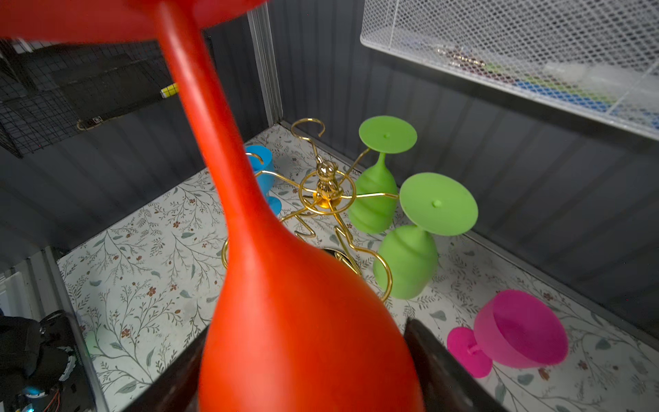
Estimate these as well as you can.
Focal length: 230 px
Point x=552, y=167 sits 40.5 centimeters from the camera.
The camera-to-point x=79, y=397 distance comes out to 38.9 centimeters.
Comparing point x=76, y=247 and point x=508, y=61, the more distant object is point x=76, y=247.
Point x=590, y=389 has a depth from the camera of 38.1 centimeters.
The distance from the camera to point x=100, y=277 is 52.3 centimeters.
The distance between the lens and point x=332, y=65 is 61.2 centimeters.
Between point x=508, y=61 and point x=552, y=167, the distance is 22.3 centimeters.
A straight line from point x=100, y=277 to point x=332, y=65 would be 73.5 centimeters long.
